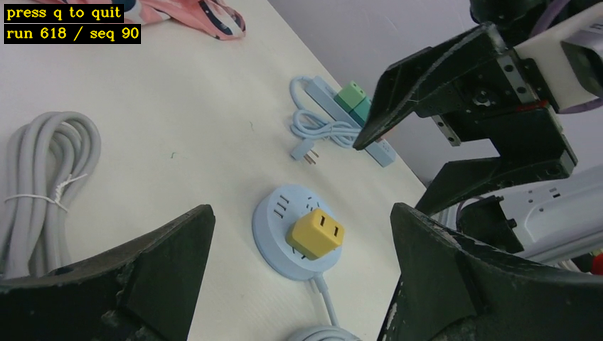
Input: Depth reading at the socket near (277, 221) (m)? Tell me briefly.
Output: Its depth is about 0.323 m.
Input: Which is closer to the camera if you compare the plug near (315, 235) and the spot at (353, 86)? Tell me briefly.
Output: The plug near (315, 235) is in front.
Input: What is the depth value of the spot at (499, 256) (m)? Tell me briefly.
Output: Around 0.085 m.
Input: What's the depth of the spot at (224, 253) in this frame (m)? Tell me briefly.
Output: 0.296 m or so.
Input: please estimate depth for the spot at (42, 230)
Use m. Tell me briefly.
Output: That's 0.198 m.
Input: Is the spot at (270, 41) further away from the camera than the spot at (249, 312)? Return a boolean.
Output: True
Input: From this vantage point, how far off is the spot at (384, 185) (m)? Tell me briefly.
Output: It's about 0.591 m away.
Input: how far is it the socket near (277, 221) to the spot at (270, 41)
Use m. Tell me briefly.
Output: approx 0.441 m
